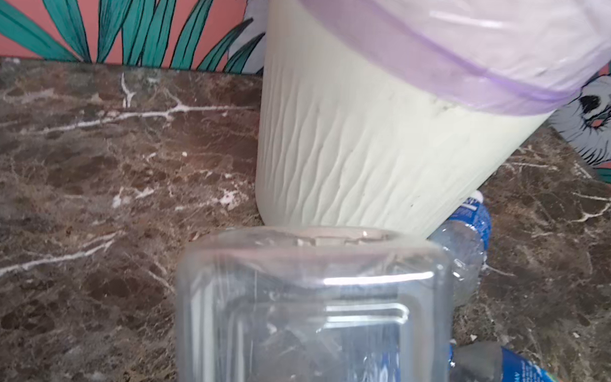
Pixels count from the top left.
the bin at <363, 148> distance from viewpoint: 0.246 metres
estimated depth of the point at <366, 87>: 0.216 metres
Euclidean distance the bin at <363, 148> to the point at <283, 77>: 0.080 metres
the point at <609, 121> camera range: 0.700 metres
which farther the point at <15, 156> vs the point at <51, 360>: the point at <15, 156>
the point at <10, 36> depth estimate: 0.488 metres
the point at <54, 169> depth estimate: 0.381 metres
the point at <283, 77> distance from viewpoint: 0.266 metres
